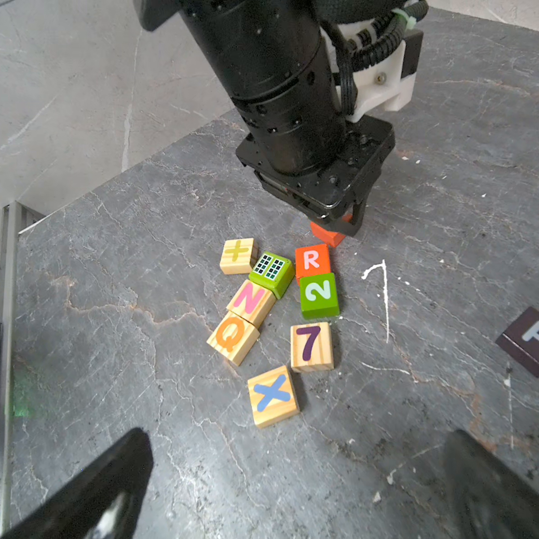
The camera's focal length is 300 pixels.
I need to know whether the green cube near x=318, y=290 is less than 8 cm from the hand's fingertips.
no
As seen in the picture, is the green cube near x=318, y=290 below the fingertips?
no
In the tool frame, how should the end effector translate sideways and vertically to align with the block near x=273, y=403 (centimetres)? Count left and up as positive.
[+2.0, -7.8]
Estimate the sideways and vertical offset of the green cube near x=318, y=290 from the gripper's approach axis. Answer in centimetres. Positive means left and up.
[-1.2, -3.4]
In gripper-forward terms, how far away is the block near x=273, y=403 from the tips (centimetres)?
8.2
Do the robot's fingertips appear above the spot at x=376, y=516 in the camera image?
yes
